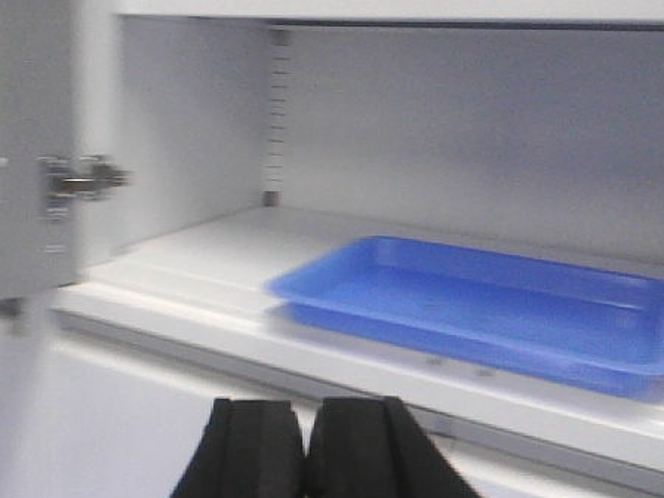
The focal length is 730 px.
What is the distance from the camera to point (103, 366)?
700mm

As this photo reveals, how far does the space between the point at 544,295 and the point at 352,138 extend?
423 millimetres

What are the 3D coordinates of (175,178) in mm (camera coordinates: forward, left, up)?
(921, 197, 89)

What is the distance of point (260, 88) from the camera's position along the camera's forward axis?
3.470 feet

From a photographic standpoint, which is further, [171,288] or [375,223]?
[375,223]

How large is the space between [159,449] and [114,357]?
0.320 feet

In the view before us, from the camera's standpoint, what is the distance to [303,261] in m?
0.814

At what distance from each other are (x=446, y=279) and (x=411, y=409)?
8.03 inches

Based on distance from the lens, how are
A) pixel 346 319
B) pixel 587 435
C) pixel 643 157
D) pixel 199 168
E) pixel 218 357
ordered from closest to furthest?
1. pixel 587 435
2. pixel 346 319
3. pixel 218 357
4. pixel 643 157
5. pixel 199 168

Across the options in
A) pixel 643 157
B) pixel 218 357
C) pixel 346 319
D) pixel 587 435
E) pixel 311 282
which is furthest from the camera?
pixel 643 157

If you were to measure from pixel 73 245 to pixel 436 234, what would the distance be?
1.457ft

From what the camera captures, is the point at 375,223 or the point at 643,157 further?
the point at 375,223

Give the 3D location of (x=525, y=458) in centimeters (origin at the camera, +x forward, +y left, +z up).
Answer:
(53.9, -14.0, -15.3)

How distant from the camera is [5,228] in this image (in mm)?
676

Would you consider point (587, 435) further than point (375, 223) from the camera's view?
No

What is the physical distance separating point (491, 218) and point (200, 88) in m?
0.412

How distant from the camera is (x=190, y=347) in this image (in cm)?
66.8

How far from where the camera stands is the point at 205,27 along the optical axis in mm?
917

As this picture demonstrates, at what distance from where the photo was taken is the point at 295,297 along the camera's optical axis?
604mm

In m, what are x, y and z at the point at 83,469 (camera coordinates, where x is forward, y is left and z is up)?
(0.739, 0.252, -0.224)

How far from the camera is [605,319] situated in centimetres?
64.4

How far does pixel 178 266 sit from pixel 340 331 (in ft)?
0.843

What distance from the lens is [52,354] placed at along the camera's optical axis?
734 mm
